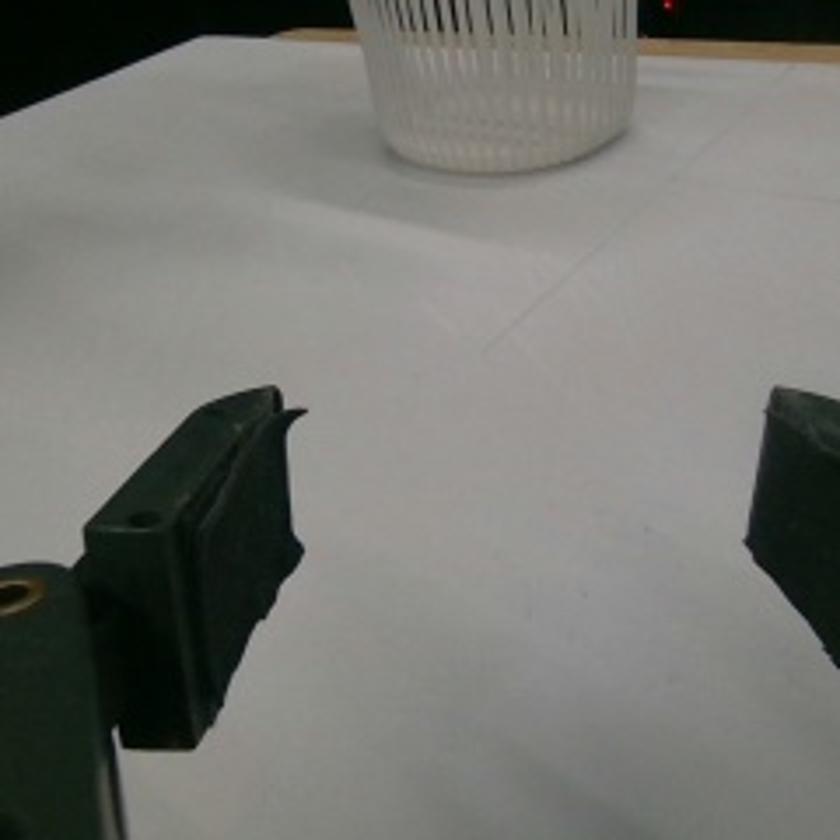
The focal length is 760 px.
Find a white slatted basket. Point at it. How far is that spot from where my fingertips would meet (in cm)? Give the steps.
Where the fingertips would meet: pixel (520, 464), depth ~ 11.2 cm
White slatted basket: pixel (502, 75), depth ~ 30.4 cm
Ahead = object depth - fingertip depth = 30.4 - 11.2 = 19.2 cm
Right of the fingertips ~ 0.8 cm
Down from the fingertips ~ -14.4 cm
Distance = sqrt(ahead**2 + right**2 + down**2) = sqrt(19.2**2 + 0.8**2 + (-14.4)**2) = 24.0 cm
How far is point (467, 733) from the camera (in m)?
0.145
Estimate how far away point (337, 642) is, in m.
0.165
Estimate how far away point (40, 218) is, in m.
0.383
